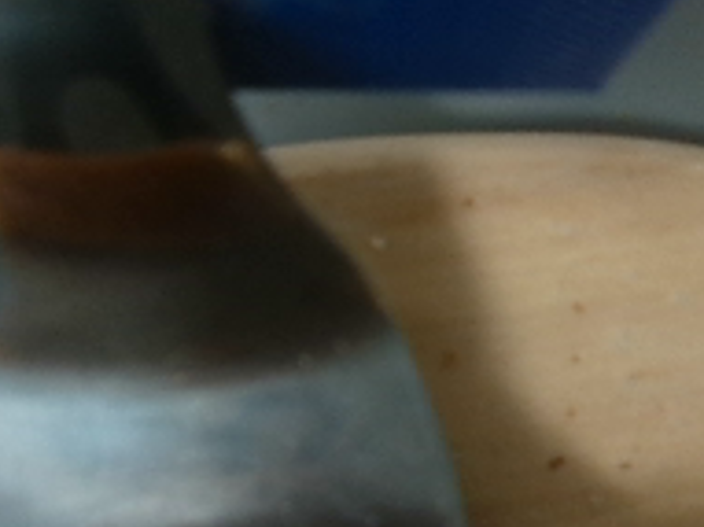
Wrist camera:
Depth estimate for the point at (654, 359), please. 10.3 cm, roughly.
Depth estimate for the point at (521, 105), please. 11.4 cm, roughly.
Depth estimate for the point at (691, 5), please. 11.4 cm, roughly.
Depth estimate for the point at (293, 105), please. 11.1 cm, roughly.
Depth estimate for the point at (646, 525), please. 10.8 cm, roughly.
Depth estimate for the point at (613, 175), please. 9.9 cm, roughly.
